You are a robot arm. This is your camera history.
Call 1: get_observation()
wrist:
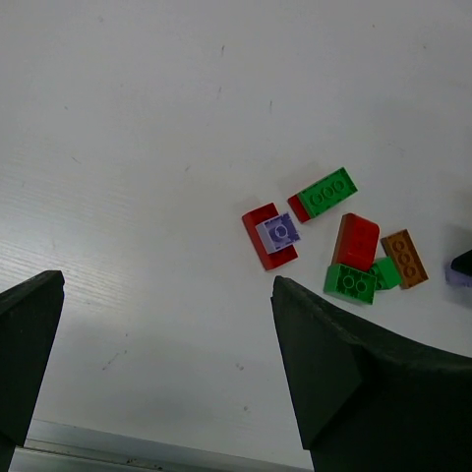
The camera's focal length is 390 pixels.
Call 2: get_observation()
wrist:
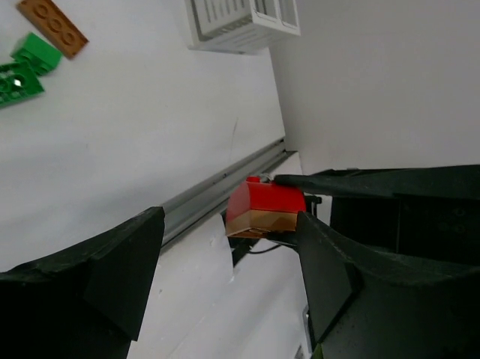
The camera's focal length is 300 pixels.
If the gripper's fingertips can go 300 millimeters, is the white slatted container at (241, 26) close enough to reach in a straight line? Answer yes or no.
No
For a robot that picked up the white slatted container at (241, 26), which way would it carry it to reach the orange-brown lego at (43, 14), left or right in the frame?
Left
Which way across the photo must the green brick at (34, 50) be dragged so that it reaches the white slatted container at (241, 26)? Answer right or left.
Right
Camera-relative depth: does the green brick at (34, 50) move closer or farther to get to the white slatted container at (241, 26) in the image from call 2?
Farther
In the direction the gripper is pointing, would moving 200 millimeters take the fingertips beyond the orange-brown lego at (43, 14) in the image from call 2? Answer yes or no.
No
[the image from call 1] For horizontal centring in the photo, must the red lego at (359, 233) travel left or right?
Left
